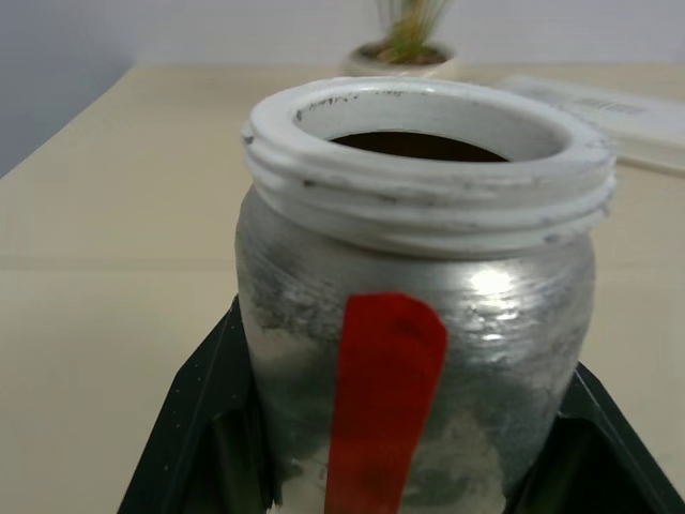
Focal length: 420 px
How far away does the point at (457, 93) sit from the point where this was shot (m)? Roughly 0.068 m from the viewpoint.
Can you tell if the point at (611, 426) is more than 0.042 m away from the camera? yes
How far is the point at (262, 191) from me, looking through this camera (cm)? That's 6.0 cm.
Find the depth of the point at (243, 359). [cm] Around 6.7 cm.
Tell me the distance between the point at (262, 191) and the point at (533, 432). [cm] Close to 5.1 cm.
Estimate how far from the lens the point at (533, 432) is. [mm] Maybe 59 mm.
